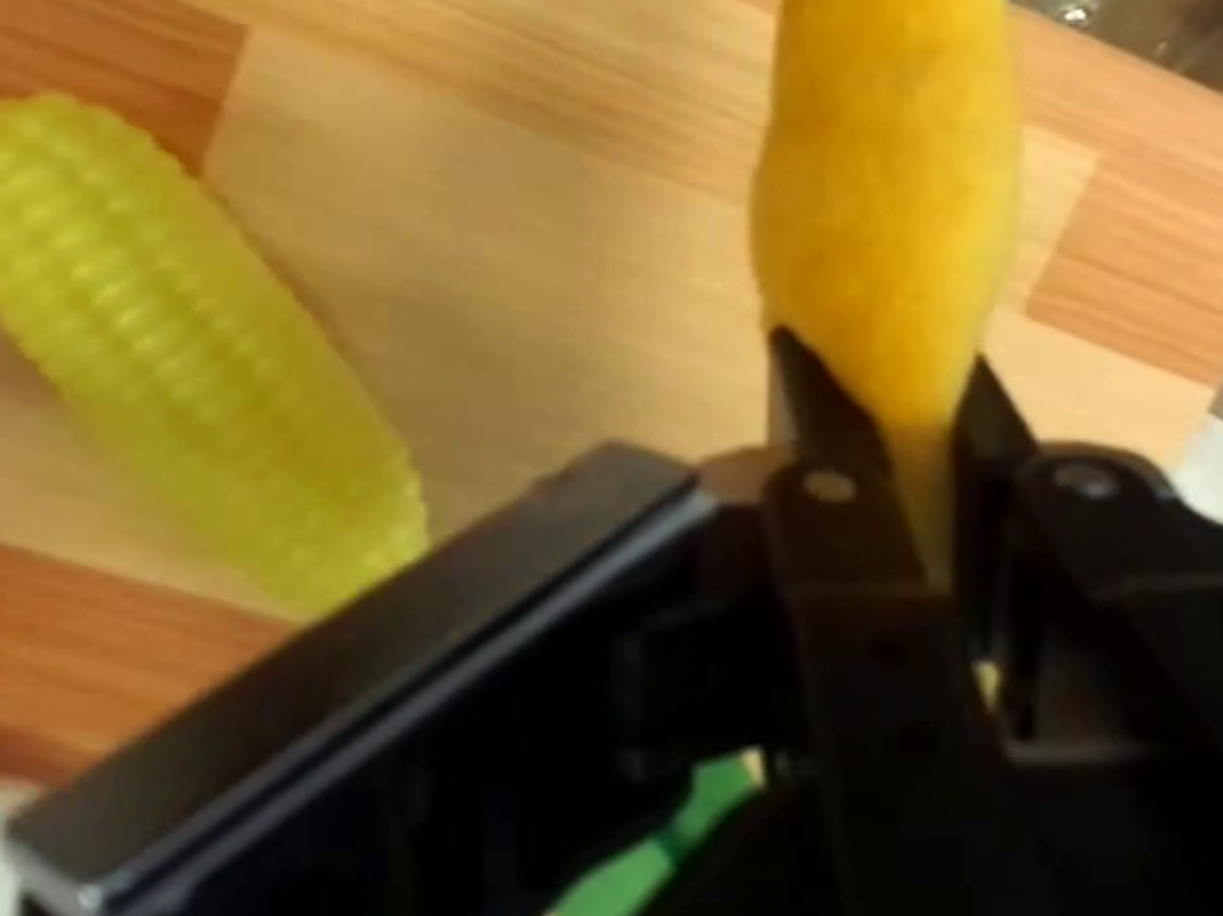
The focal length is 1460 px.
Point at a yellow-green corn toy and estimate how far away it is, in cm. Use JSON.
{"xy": [186, 351], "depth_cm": 20.1}
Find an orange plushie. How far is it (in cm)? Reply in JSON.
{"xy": [893, 82], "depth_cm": 15.1}
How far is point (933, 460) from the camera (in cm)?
14.6
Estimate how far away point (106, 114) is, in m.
0.201
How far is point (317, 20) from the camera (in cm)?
22.1
